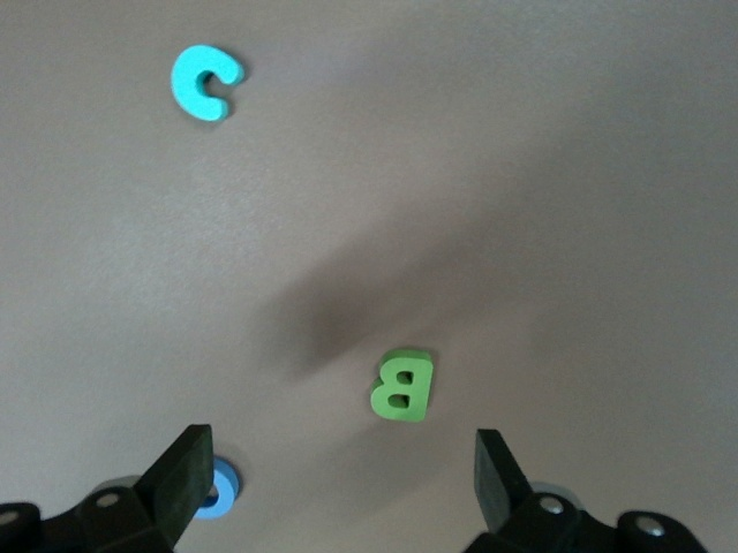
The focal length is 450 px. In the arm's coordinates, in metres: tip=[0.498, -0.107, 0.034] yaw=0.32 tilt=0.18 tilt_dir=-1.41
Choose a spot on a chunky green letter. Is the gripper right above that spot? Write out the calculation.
Chunky green letter: at (400, 391)
Where the gripper would land: (352, 393)
Gap right in the image ≈ 0.022 m
Gap up in the image ≈ 0.005 m
Image right, in the arm's axes = (cos(yaw), sin(yaw)) = (cos(0.32), sin(0.32)) = (0.949, 0.315)
Image up, in the arm's axes = (-sin(yaw), cos(yaw)) = (-0.315, 0.949)
Move = gap right * image right + gap up * image up = 0.022 * (0.949, 0.315) + 0.005 * (-0.315, 0.949) = (0.019, 0.012) m
Goal = tip + move = (0.498, -0.107) + (0.019, 0.012) = (0.517, -0.095) m
Length of the move = sqrt(0.019^2 + 0.012^2) = 0.022 m
Lined up (within 0.02 m)? 0.022 >= 0.02, so no
